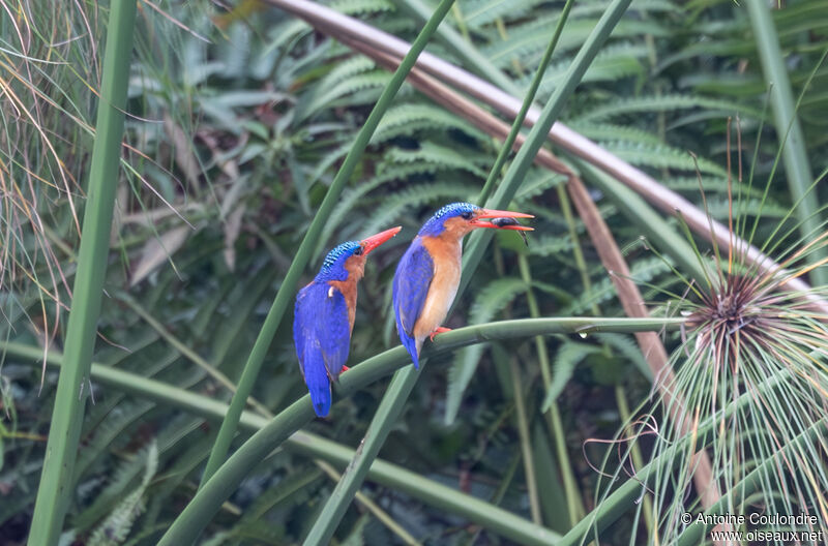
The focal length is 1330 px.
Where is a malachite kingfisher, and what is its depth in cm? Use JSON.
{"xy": [330, 316], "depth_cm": 76.7}
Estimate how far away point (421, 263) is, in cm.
75.4
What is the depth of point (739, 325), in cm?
69.1
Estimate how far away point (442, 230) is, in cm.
75.1
